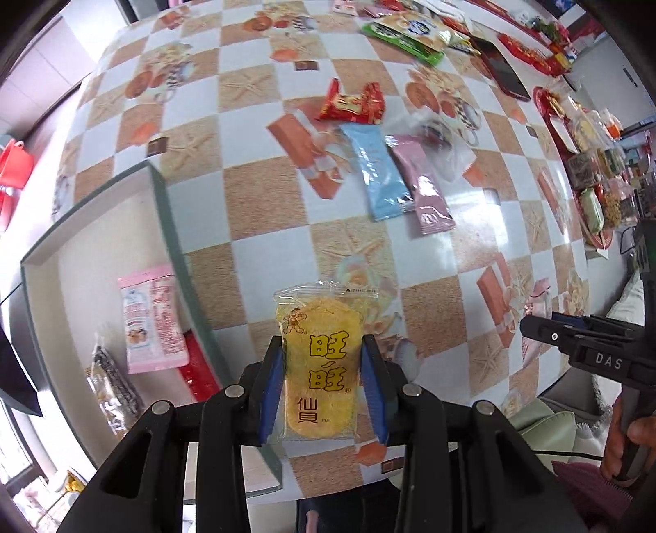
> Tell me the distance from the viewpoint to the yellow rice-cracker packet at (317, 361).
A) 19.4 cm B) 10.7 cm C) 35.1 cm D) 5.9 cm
B) 10.7 cm
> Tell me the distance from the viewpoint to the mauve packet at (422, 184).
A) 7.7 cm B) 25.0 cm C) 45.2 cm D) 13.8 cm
B) 25.0 cm
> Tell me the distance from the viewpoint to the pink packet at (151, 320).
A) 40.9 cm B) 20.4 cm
B) 20.4 cm
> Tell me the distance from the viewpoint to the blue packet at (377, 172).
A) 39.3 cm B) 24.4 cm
B) 24.4 cm
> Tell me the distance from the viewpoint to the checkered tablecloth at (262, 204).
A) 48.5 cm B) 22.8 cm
B) 22.8 cm
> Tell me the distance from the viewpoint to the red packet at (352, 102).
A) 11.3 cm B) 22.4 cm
B) 22.4 cm
